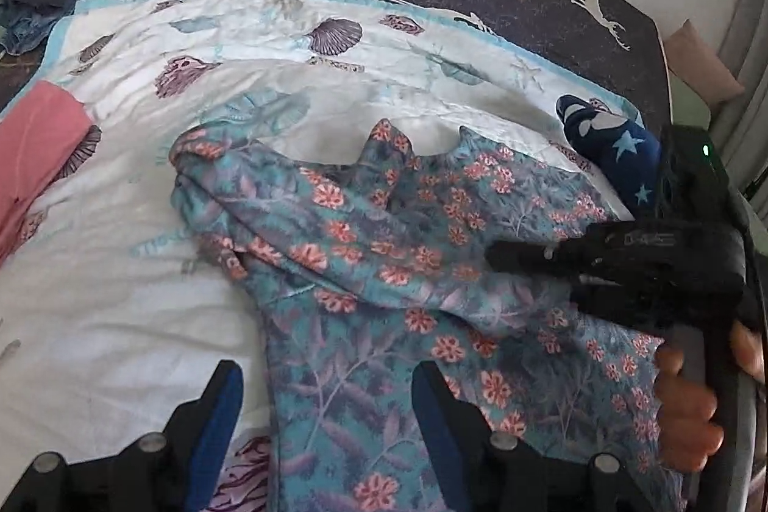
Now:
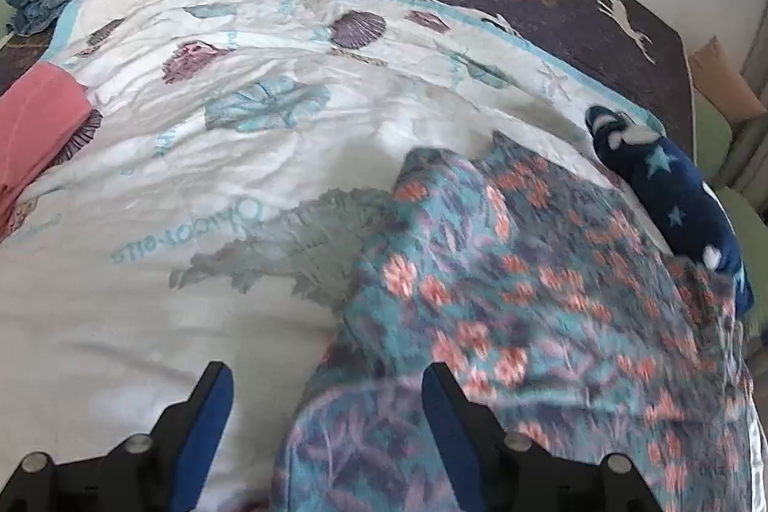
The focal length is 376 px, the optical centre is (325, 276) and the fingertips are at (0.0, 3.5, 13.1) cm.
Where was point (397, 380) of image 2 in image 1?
[373, 332]
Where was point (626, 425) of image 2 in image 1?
[588, 377]
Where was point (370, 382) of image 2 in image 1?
[351, 330]
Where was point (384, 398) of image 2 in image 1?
[363, 346]
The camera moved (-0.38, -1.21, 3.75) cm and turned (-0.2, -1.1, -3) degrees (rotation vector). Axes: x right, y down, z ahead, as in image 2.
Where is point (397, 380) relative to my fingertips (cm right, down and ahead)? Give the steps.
Same point in image 1: (373, 332)
Lens distortion: small
With the camera's turn undone = (373, 332) rotated by (0.2, 1.1, 3) degrees = (377, 333)
Shift in y = 333 - 380 = -47 px
Pixels from centre = 333 - 276 = 57 px
Depth = (focal length * move down - pixels from centre * move ahead) / shift = (376 * (-1.21) - 57 * 3.75) / (-47) = (-454.96 - 213.75) / (-47) = -668.71 / (-47) = 14.2 cm
Right of the camera ~ 2.8 cm
Down from the camera ~ 4.1 cm
From the fingertips = (right, down, depth) - fingertips = (2.8, 4.1, 14.2) - (0.0, 3.5, 13.1) = (2.8, 0.6, 1.1) cm
Between the fingers? maybe
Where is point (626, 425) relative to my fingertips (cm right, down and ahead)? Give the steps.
Same point in image 1: (588, 377)
Lens distortion: too large to triangulate
Depth ~ 14.6 cm
Right of the camera ~ 16.7 cm
Down from the camera ~ 8.3 cm
From the fingertips = (right, down, depth) - fingertips = (16.7, 8.3, 14.6) - (0.0, 3.5, 13.1) = (16.7, 4.8, 1.5) cm
Between the fingers? no
